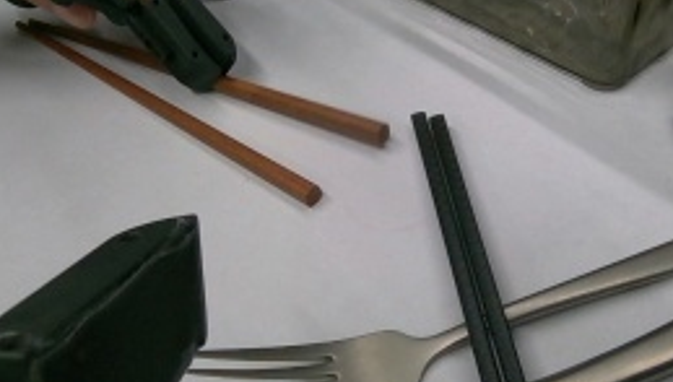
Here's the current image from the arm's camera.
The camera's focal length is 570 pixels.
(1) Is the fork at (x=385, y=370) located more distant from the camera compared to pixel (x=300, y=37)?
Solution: no
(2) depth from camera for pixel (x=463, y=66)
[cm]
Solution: about 25.0 centimeters
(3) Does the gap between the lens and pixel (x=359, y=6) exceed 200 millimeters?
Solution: yes
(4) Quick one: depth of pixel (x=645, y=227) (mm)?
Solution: about 171 millimeters
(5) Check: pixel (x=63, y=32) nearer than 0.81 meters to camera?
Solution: yes
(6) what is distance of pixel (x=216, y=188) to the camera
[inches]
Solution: about 9.0 inches
